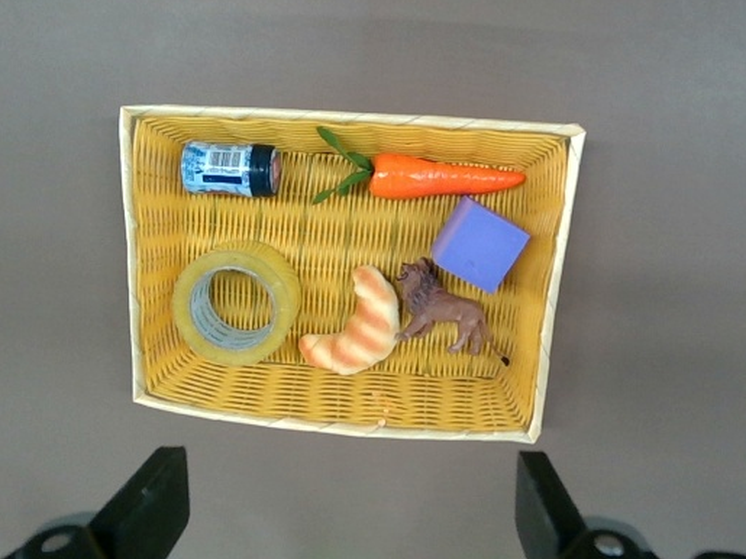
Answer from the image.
how far is the hand from the tape at the finger tips about 406 mm
Looking at the gripper, is the plastic carrot off to its left or its right? right
How far are the pincers' tips from the yellow basket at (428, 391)? about 404 mm
